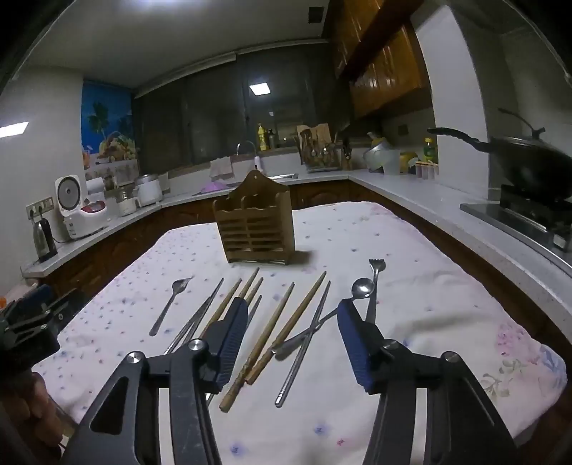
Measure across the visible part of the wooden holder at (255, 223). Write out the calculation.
Actual size ≈ 19.3 cm
Edge pixels: (249, 172), (257, 261)
Size in pixels = √((257 − 249)² + (261 − 172)²) = 89 px
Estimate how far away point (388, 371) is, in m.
0.062
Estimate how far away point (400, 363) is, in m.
0.063
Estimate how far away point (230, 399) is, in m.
0.175
